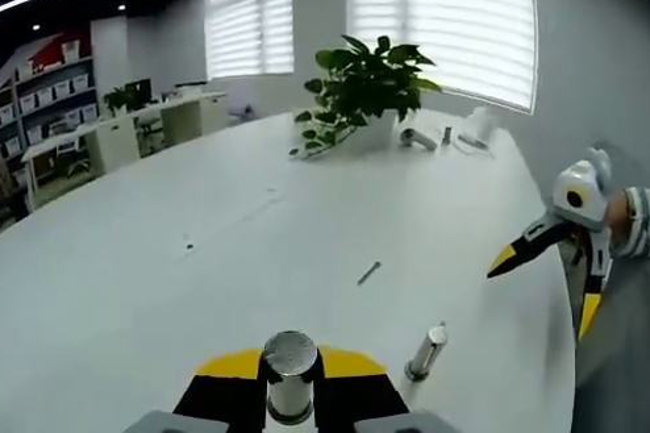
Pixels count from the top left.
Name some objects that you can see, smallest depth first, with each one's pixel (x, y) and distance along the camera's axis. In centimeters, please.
green potted plant: [362, 87]; 70.1 cm
white storage box: [80, 82]; 317.6 cm
white storage box: [73, 117]; 330.5 cm
white storage box: [88, 112]; 348.7 cm

